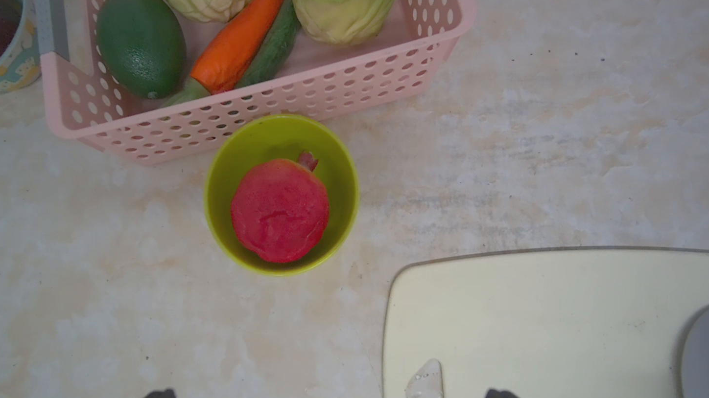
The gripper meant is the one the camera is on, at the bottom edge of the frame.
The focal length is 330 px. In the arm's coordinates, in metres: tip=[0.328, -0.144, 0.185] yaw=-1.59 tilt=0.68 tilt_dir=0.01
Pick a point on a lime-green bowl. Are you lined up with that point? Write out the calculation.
Lime-green bowl: at (274, 137)
Where the gripper would land if lowered straight down: (323, 324)
Error right in the picture ≈ -0.037 m
Error up in the picture ≈ 0.134 m
Picture right, in the arm's axes = (cos(yaw), sin(yaw)) = (cos(-1.59), sin(-1.59)) = (-0.019, -1.000)
Picture up, in the arm's axes = (-sin(yaw), cos(yaw)) = (1.000, -0.019)
Move = error right × picture right + error up × picture up = -0.037 × (-0.019, -1.000) + 0.134 × (1.000, -0.019) = (0.135, 0.034) m
Goal = tip + move = (0.328, -0.144) + (0.135, 0.034) = (0.463, -0.110) m
Length of the move = √(0.135² + 0.034²) = 0.139 m
Lined up (within 0.02 m)? 0.139 ≥ 0.02, so no
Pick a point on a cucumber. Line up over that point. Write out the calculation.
Cucumber: at (277, 45)
Where the gripper would land if lowered straight down: (323, 324)
Error right in the picture ≈ -0.037 m
Error up in the picture ≈ 0.218 m
Picture right, in the arm's axes = (cos(yaw), sin(yaw)) = (cos(-1.59), sin(-1.59)) = (-0.019, -1.000)
Picture up, in the arm's axes = (-sin(yaw), cos(yaw)) = (1.000, -0.019)
Move = error right × picture right + error up × picture up = -0.037 × (-0.019, -1.000) + 0.218 × (1.000, -0.019) = (0.219, 0.033) m
Goal = tip + move = (0.328, -0.144) + (0.219, 0.033) = (0.547, -0.111) m
Length of the move = √(0.219² + 0.033²) = 0.221 m
Lined up already (within 0.02 m)? 0.221 ≥ 0.02, so no
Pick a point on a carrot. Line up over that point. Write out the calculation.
Carrot: at (225, 59)
Where the gripper would land if lowered straight down: (323, 324)
Error right in the picture ≈ -0.079 m
Error up in the picture ≈ 0.202 m
Picture right, in the arm's axes = (cos(yaw), sin(yaw)) = (cos(-1.59), sin(-1.59)) = (-0.019, -1.000)
Picture up, in the arm's axes = (-sin(yaw), cos(yaw)) = (1.000, -0.019)
Move = error right × picture right + error up × picture up = -0.079 × (-0.019, -1.000) + 0.202 × (1.000, -0.019) = (0.204, 0.075) m
Goal = tip + move = (0.328, -0.144) + (0.204, 0.075) = (0.532, -0.069) m
Length of the move = √(0.204² + 0.075²) = 0.217 m
Lined up already (within 0.02 m)? 0.217 ≥ 0.02, so no
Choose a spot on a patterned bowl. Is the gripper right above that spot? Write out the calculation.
Patterned bowl: at (16, 69)
Where the gripper would land if lowered straight down: (323, 324)
Error right in the picture ≈ -0.258 m
Error up in the picture ≈ 0.198 m
Picture right, in the arm's axes = (cos(yaw), sin(yaw)) = (cos(-1.59), sin(-1.59)) = (-0.019, -1.000)
Picture up, in the arm's axes = (-sin(yaw), cos(yaw)) = (1.000, -0.019)
Move = error right × picture right + error up × picture up = -0.258 × (-0.019, -1.000) + 0.198 × (1.000, -0.019) = (0.203, 0.254) m
Goal = tip + move = (0.328, -0.144) + (0.203, 0.254) = (0.531, 0.110) m
Length of the move = √(0.203² + 0.254²) = 0.325 m
Lined up (within 0.02 m)? 0.325 ≥ 0.02, so no
